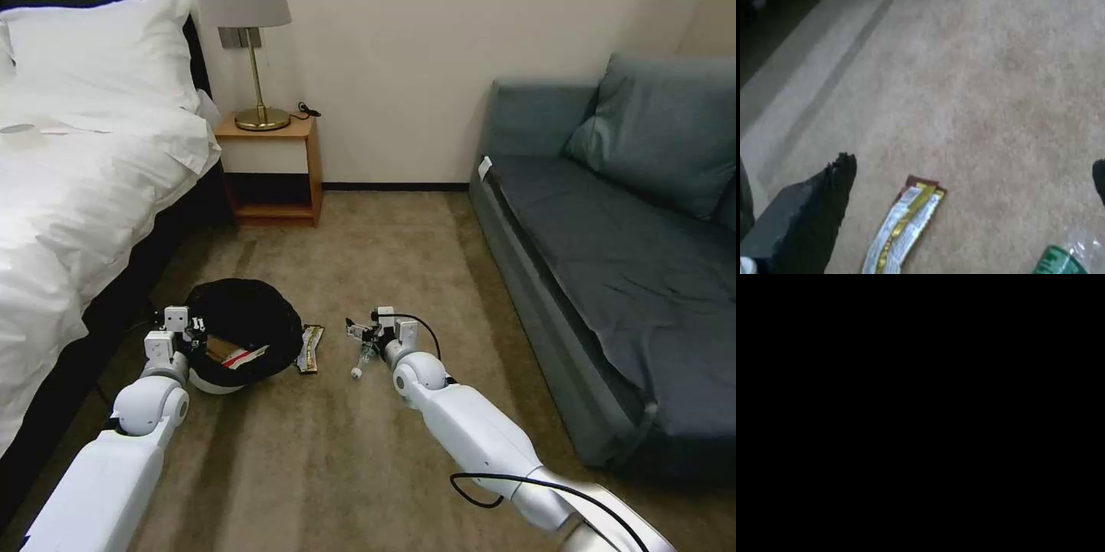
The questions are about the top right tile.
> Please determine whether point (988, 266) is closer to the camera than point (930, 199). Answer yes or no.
Yes
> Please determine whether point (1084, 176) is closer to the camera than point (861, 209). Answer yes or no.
Yes
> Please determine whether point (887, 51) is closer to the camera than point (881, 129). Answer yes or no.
No
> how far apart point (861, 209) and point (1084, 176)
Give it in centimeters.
33.7 centimeters
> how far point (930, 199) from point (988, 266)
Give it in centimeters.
11.7 centimeters
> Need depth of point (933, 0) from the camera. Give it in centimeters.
82.4 centimeters
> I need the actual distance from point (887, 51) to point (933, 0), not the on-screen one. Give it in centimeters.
19.8 centimeters
